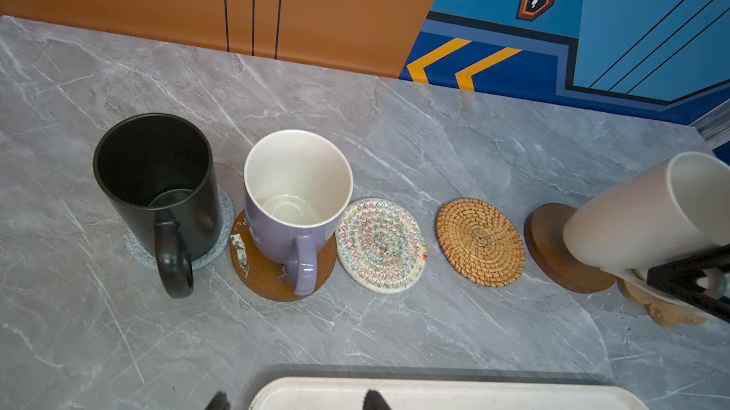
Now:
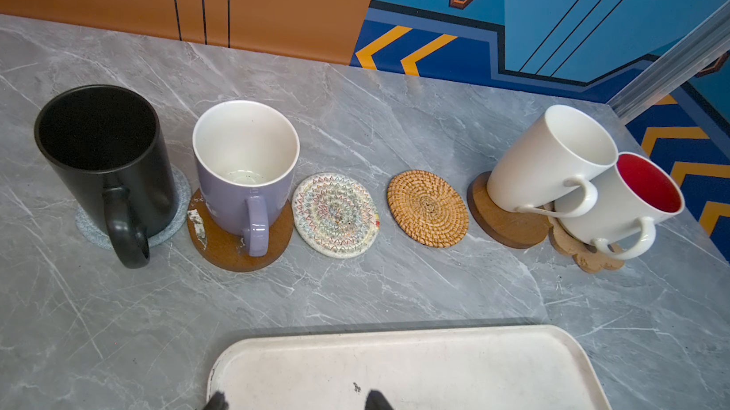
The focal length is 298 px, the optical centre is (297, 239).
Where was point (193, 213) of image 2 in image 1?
[236, 238]
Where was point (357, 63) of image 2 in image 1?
[408, 76]
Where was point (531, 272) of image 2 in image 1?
[594, 321]
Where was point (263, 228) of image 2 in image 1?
[312, 268]
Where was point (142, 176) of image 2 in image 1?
[191, 206]
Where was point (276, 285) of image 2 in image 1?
[316, 318]
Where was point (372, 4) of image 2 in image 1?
[430, 15]
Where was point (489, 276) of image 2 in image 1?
[546, 323]
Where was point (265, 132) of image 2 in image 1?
[315, 161]
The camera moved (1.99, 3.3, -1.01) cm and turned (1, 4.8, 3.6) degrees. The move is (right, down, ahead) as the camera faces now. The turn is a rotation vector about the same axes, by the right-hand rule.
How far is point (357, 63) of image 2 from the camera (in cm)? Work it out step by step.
In image 1: (408, 76)
Lens distortion: small, but non-square pixels can throw off triangulation
Depth by eye ≈ 51.7 cm
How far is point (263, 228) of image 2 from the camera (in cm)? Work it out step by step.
In image 1: (312, 268)
Lens distortion: small
Without the rotation = (312, 268) rotated by (-1, -4.8, -3.6) degrees = (289, 273)
Shift in y = 273 - 228 = 45 px
Pixels from centre = 273 - 239 = 34 px
Depth = (focal length · move down - pixels from centre · move ahead) / shift = (298 · 3.3 - 34 · (-1.01)) / 45 = (983.4 - (-34.34)) / 45 = 1017.74 / 45 = 22.6 cm
